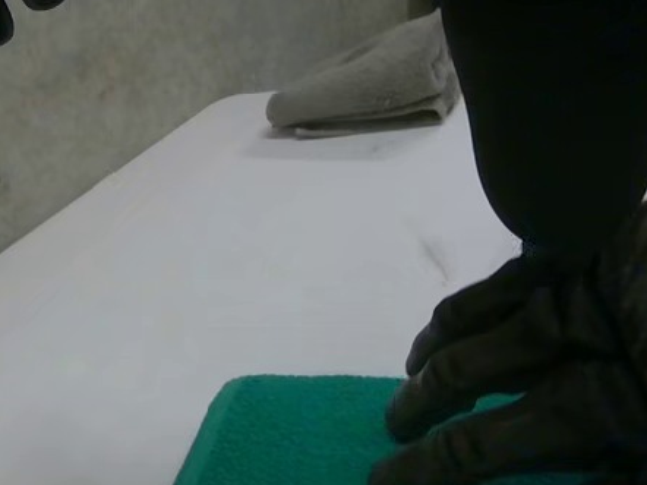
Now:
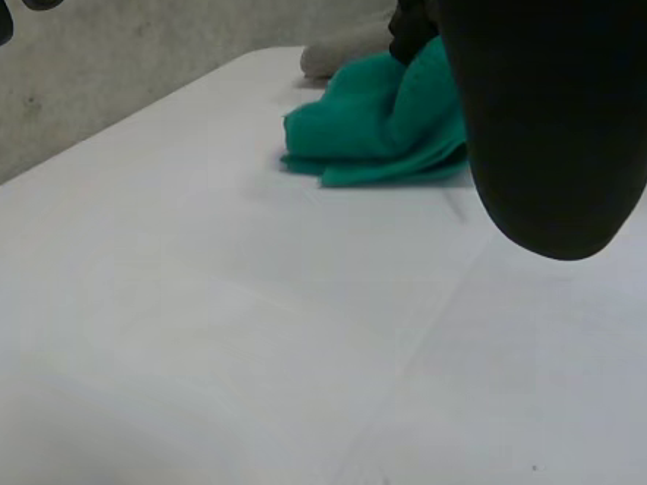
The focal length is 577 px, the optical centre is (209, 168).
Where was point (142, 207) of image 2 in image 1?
[120, 286]
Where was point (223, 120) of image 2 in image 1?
[195, 180]
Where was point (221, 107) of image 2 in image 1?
[193, 165]
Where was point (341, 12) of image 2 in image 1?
[304, 49]
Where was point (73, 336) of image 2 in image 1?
[56, 448]
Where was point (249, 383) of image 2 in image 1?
out of view
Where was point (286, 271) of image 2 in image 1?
[272, 351]
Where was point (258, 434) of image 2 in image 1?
out of view
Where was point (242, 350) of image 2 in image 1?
hidden
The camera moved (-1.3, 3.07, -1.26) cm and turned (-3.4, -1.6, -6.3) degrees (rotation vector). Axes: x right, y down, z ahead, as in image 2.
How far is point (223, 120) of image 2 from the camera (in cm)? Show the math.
Same point in image 1: (195, 180)
Lens distortion: small
With the camera's turn undone = (195, 180) rotated by (3.4, 1.6, 6.3) degrees = (212, 145)
Parallax in y = 145 - 120 = 25 px
Pixels from centre = 145 - 168 = -23 px
Depth = (focal length × move down - pixels from centre × move ahead) / parallax = (577 × 3.07 - (-23) × (-1.26)) / 25 = (1771.39 - 28.98) / 25 = 1742.41 / 25 = 69.7 cm
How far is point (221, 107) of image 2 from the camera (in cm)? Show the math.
Same point in image 1: (193, 165)
Lens distortion: small
With the camera's turn undone = (193, 165) rotated by (3.4, 1.6, 6.3) degrees = (211, 130)
Parallax in y = 130 - 107 = 23 px
Pixels from centre = 130 - 168 = -38 px
Depth = (focal length × move down - pixels from centre × move ahead) / parallax = (577 × 3.07 - (-38) × (-1.26)) / 23 = (1771.39 - 47.88) / 23 = 1723.51 / 23 = 74.9 cm
